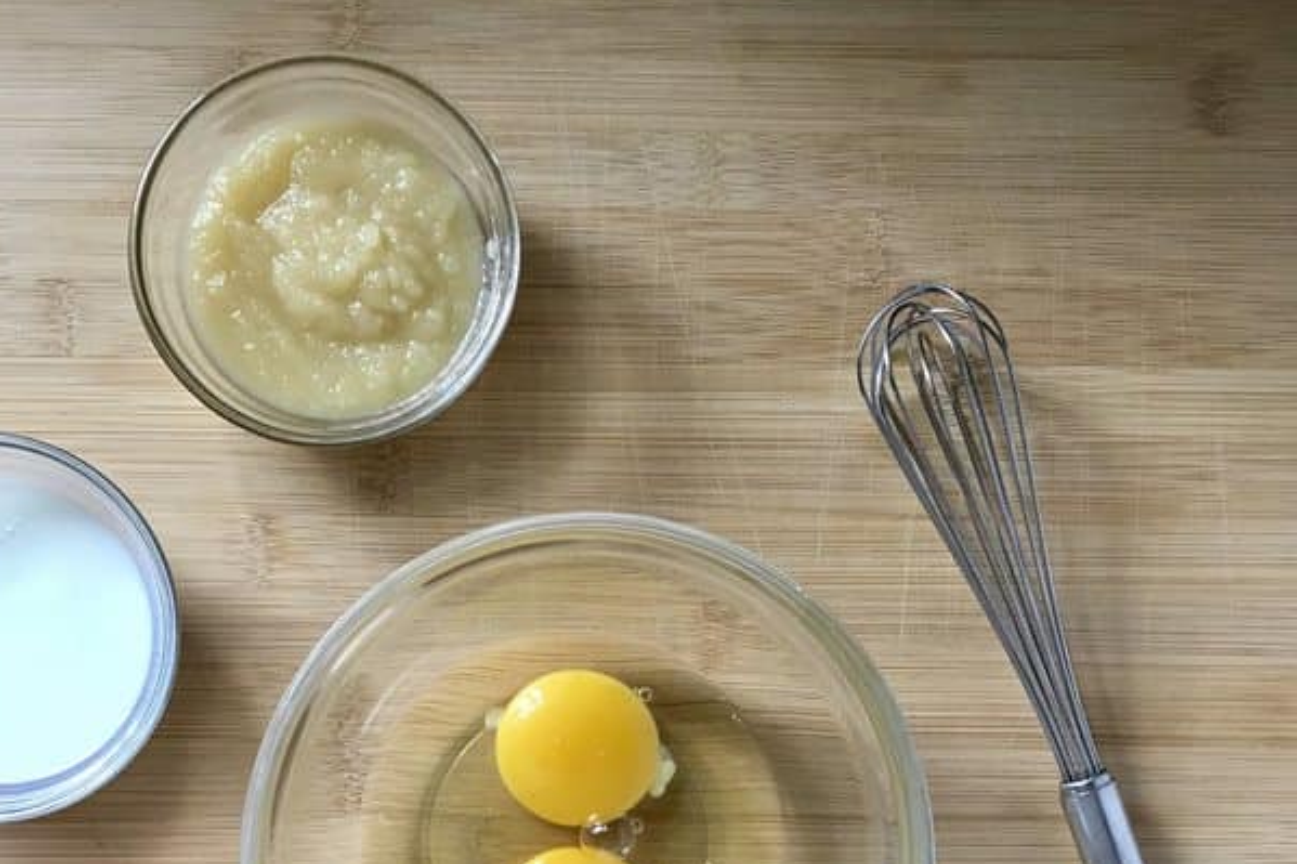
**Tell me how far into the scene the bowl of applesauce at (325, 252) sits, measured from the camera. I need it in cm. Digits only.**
58.8

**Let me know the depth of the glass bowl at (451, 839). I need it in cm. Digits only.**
61.0

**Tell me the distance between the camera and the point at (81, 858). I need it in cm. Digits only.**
60.5

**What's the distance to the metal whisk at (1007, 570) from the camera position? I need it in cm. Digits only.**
60.0

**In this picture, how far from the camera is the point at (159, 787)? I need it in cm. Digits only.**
60.6

